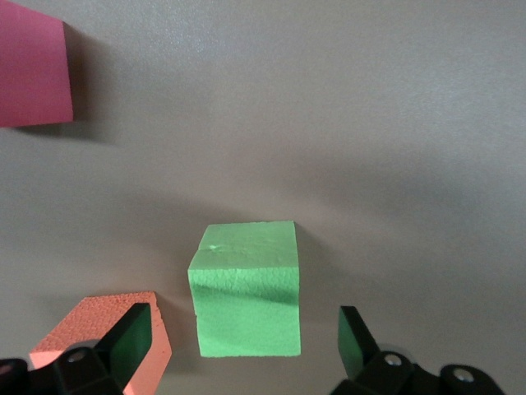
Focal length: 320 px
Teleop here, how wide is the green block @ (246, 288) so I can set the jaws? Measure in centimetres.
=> 6.0 centimetres or so.
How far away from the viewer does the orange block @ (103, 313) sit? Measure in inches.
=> 9.0 inches, roughly.
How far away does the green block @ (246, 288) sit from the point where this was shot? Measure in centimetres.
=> The depth is 17.3 centimetres.
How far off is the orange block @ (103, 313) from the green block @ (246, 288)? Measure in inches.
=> About 4.9 inches.
